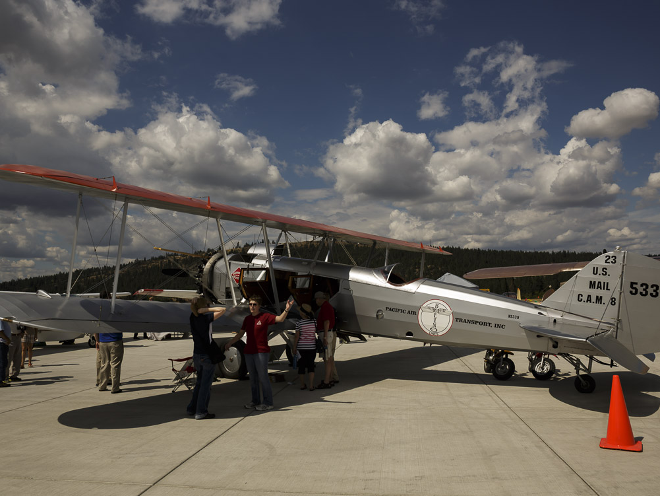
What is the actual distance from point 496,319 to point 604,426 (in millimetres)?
2642

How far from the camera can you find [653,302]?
24.4 feet

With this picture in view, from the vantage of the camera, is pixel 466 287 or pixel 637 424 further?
pixel 466 287

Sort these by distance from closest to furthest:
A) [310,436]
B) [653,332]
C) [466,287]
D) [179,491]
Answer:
1. [179,491]
2. [310,436]
3. [653,332]
4. [466,287]

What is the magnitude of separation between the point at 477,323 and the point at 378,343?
1119cm

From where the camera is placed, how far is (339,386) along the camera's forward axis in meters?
8.90

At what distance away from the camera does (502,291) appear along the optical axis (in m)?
73.9

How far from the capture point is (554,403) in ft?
23.9

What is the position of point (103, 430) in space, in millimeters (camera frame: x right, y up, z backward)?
(-2960, -2391, -5689)

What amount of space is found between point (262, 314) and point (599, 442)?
471 centimetres

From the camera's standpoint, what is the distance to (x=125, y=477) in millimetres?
4110

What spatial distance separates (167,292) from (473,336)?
12.6 m

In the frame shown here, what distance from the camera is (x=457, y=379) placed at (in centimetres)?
970

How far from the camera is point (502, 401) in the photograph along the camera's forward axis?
7.45m

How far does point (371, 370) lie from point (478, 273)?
1374 centimetres

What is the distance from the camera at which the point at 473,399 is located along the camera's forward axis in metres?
7.68

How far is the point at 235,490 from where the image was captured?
151 inches

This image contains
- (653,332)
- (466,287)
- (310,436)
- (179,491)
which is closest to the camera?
(179,491)

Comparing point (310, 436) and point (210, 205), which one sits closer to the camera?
point (310, 436)

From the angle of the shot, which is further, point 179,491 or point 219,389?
point 219,389

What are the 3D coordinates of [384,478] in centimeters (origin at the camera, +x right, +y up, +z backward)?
(50, -215, -416)

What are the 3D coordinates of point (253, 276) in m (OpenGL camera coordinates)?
(-1.91, -0.71, -10.90)

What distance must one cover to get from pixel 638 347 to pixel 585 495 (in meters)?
4.82
